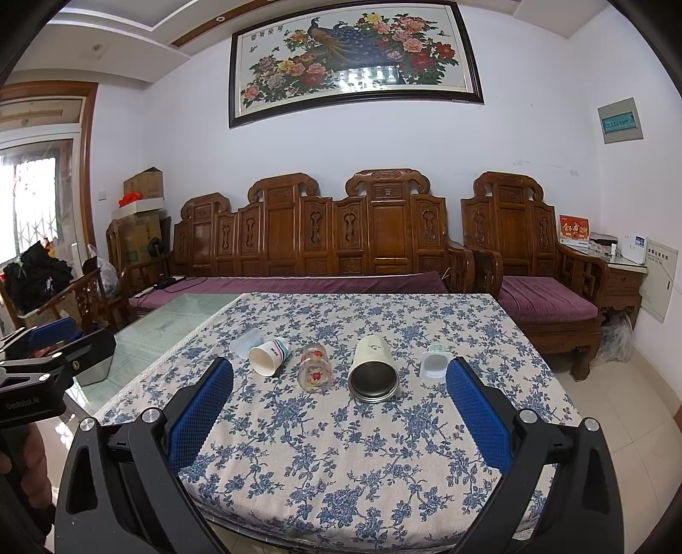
range to the surface at (295, 308) (millimetres)	890
straight-line distance the surface at (286, 246) to the surface at (422, 171) (millimetres)	1013
camera range to the surface at (286, 246) (millimetres)	1715
sensor-to-surface at (251, 393) distance (millimetres)	482
distance from camera to the surface at (422, 171) (millimetres)	1476
range to the surface at (268, 346) (millimetres)	542
